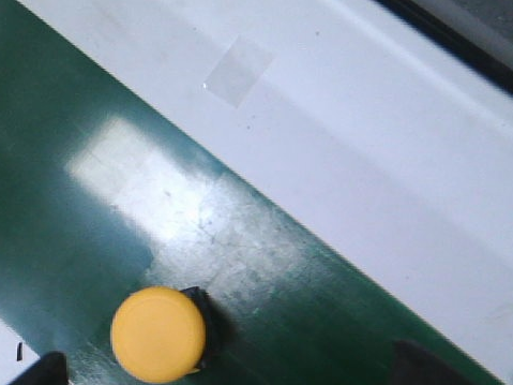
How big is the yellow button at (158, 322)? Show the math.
True size ≈ 3.4 cm
Edge pixels: (158, 286), (158, 383)
Size in the image = 383 - 286 = 97 px
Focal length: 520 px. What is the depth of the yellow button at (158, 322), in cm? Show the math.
Depth = focal length × true size / size in the image = 520 × 3.4 / 97 = 18.2 cm
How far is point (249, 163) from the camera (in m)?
0.344
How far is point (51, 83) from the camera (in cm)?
28.6
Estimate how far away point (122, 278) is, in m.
0.264
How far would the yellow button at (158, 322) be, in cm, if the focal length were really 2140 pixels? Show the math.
Depth = focal length × true size / size in the image = 2140 × 3.4 / 97 = 75.0 cm
